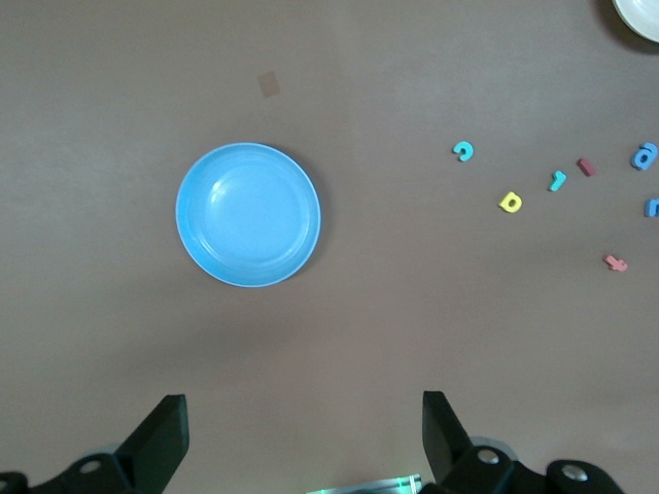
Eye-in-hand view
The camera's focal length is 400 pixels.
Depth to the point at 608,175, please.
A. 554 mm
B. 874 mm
A.
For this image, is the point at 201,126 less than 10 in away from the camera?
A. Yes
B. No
B.
